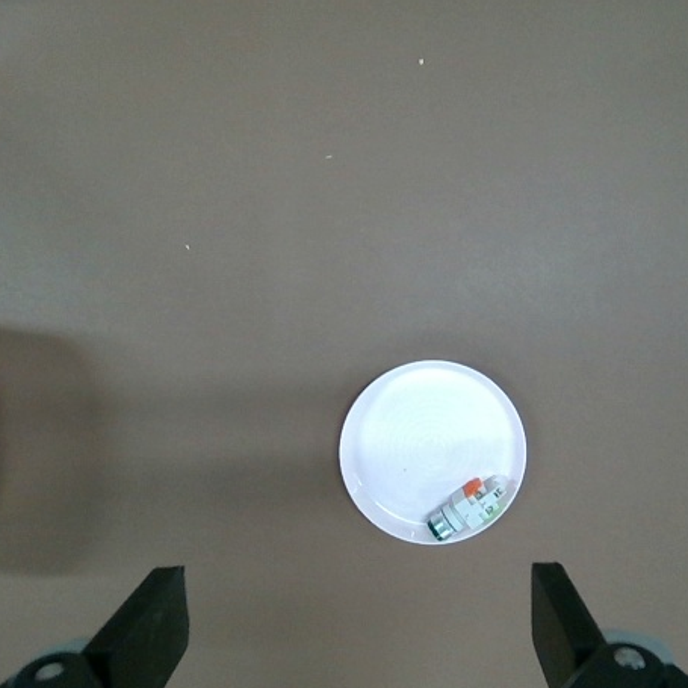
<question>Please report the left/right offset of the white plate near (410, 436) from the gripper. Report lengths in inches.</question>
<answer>1.1 inches right.</answer>
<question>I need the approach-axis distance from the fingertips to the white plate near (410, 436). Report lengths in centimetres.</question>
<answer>42.2 centimetres.</answer>
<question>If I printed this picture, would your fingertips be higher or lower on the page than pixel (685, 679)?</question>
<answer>Higher.</answer>
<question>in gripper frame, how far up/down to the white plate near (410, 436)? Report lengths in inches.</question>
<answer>2.5 inches down.</answer>
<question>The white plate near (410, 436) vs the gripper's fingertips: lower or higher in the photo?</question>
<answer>Higher.</answer>
